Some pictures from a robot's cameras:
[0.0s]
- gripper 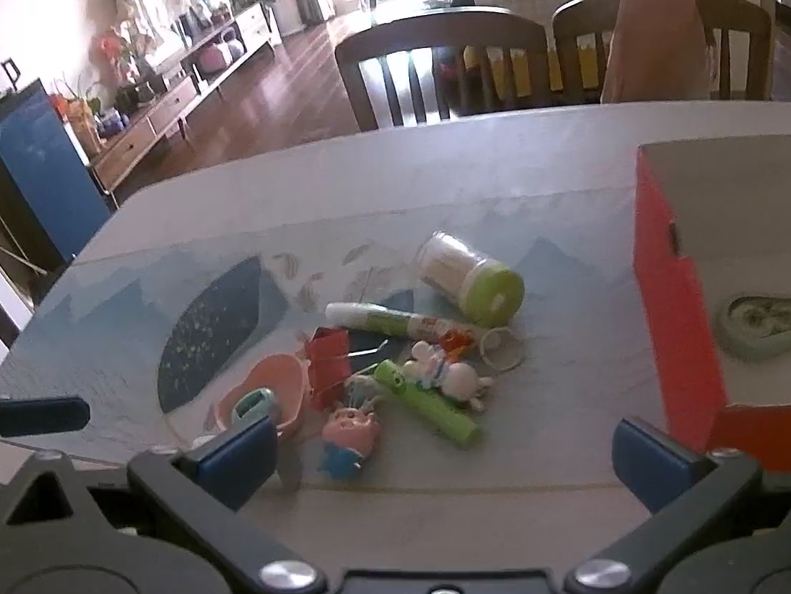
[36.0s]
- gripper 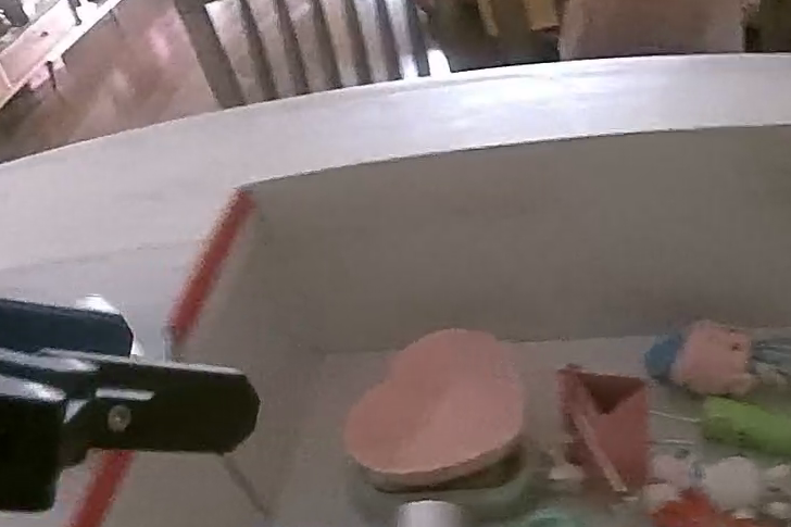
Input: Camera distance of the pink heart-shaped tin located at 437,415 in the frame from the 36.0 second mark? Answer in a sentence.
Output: Its depth is about 30.5 cm.
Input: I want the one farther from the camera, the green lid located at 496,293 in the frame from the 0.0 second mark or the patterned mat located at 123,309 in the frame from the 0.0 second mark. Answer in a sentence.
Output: The patterned mat, it's more distant.
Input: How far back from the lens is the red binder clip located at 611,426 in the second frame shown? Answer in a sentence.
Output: Its depth is about 27.8 cm.
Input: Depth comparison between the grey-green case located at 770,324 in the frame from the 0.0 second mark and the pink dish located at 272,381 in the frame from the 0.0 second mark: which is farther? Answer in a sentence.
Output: The pink dish is further away.
